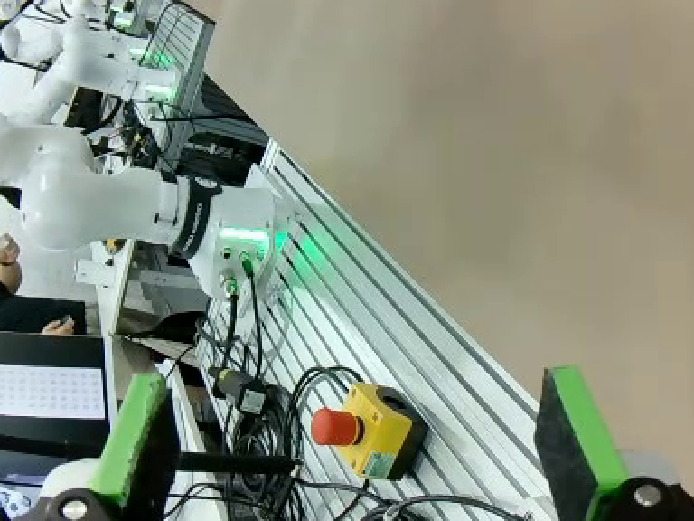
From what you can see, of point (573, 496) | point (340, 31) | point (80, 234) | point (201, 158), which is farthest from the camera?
point (201, 158)

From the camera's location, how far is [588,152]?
338mm

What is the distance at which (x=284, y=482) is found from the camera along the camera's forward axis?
2.794 feet

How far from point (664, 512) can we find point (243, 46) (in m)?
0.93

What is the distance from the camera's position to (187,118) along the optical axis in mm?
2038

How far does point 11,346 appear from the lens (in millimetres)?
1258

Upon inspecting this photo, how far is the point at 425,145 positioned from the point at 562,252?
164 millimetres

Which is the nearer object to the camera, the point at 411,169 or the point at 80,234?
the point at 411,169

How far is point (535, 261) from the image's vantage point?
14.26 inches

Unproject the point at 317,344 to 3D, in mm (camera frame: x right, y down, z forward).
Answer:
(-40, 112, 869)

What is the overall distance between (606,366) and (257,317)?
74.3 cm

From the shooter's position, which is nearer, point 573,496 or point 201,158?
point 573,496

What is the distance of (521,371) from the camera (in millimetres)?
356

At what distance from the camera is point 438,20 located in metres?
0.49

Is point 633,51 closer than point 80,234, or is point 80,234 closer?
point 633,51

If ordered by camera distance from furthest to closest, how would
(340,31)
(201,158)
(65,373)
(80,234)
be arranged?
(201,158), (65,373), (80,234), (340,31)

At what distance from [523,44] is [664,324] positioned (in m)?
0.21

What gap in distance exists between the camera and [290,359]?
3.035 ft

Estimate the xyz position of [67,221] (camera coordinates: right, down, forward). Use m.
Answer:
(-0.394, -0.050, 0.866)

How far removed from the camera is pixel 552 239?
0.35 metres

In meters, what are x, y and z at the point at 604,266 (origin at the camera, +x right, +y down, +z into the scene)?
(0.131, 0.004, 0.317)

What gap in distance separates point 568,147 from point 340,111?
294 millimetres

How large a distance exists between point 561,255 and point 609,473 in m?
0.25
